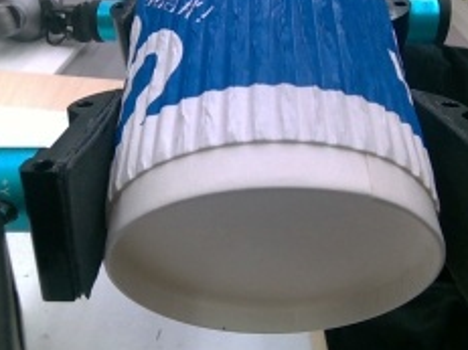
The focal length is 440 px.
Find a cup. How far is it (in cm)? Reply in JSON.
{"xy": [274, 239], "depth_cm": 7.4}
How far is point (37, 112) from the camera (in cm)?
53.6
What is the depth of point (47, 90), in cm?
58.3
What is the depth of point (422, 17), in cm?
13.4
